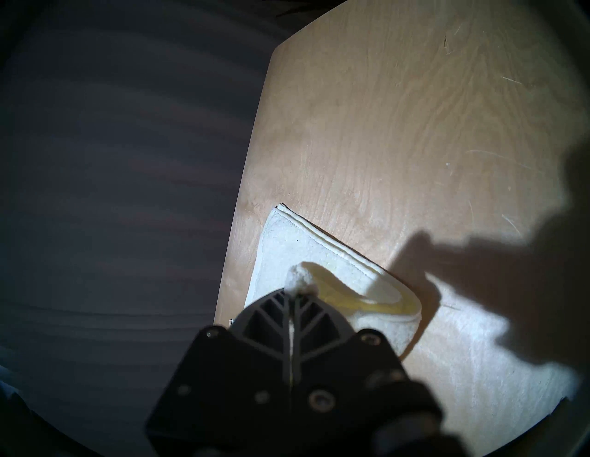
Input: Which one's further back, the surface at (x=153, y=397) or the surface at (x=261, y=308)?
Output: The surface at (x=153, y=397)
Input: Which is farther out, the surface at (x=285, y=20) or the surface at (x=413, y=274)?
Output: The surface at (x=285, y=20)
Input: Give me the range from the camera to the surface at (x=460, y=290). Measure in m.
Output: Approximately 0.131 m
